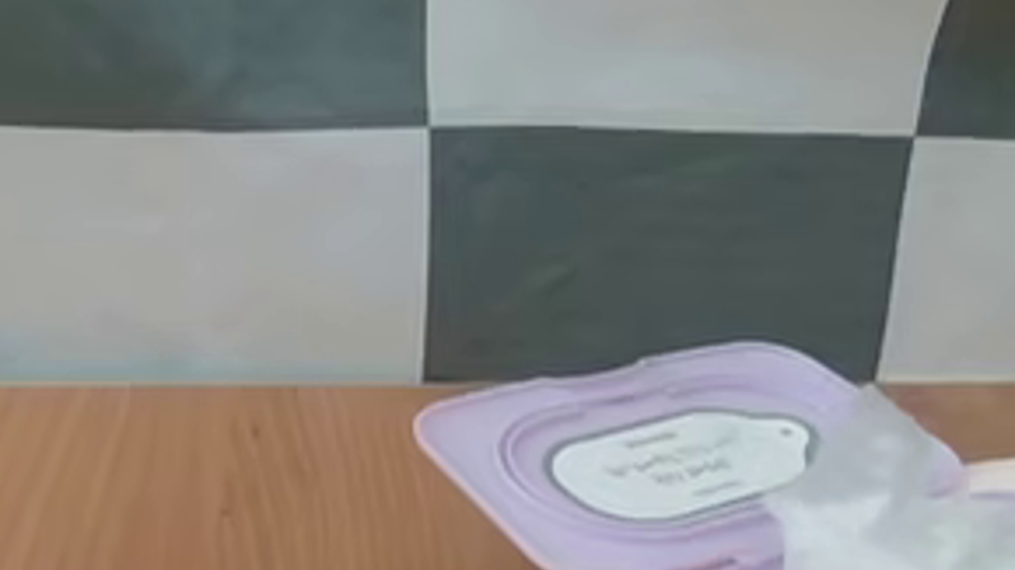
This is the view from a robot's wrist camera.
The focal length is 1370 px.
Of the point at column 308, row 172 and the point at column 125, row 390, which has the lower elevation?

The one that's lower is the point at column 125, row 390.

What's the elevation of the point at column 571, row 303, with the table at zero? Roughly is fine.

The point at column 571, row 303 is 0.03 m above the table.

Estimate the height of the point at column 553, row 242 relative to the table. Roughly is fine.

Measured up from the table, the point at column 553, row 242 is at 0.05 m.

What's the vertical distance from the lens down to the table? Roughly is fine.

The lens's height over the table is 0.23 m.

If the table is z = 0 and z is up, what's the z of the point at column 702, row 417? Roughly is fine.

Relative to the table, the height of the point at column 702, row 417 is 0.07 m.

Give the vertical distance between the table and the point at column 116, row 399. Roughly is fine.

The point at column 116, row 399 is 0.00 m above the table.

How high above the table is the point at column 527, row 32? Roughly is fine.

The point at column 527, row 32 is 0.12 m above the table.

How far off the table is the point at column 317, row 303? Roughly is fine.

Measured up from the table, the point at column 317, row 303 is at 0.03 m.

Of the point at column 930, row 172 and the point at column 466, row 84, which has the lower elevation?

Of the point at column 930, row 172 and the point at column 466, row 84, the point at column 930, row 172 is lower.

